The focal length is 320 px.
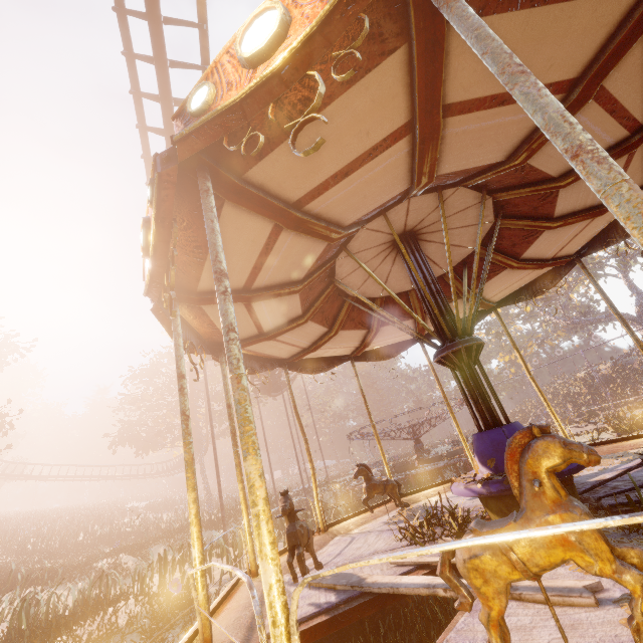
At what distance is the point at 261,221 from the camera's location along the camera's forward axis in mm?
3217

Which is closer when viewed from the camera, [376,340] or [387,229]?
[387,229]

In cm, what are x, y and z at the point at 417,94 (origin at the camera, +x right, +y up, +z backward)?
(72, 170, -241)

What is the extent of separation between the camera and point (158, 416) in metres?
30.8

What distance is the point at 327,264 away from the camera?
4.73m

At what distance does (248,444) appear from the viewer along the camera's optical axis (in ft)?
5.59

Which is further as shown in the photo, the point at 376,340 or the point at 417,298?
the point at 376,340

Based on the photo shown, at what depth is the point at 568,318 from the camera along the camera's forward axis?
140 feet

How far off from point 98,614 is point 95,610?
0.53m

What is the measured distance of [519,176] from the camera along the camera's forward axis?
396 cm

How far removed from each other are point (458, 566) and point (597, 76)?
151 inches

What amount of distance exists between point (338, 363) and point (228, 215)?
19.2 feet

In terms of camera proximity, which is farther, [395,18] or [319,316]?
[319,316]

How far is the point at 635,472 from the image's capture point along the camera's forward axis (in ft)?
13.9

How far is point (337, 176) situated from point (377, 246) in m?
2.50

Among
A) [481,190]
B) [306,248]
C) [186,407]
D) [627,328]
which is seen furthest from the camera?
[627,328]

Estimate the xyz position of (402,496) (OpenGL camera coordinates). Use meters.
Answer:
(1.82, -3.95, -7.24)

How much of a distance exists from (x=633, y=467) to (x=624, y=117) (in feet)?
14.7

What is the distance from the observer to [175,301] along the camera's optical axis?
13.0 ft

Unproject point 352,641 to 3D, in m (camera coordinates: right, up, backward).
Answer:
(0.47, -4.89, -4.91)

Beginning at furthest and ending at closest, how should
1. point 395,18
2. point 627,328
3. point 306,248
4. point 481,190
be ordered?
point 627,328 → point 481,190 → point 306,248 → point 395,18

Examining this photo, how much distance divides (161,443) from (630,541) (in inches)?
1470

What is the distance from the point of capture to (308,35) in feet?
5.91
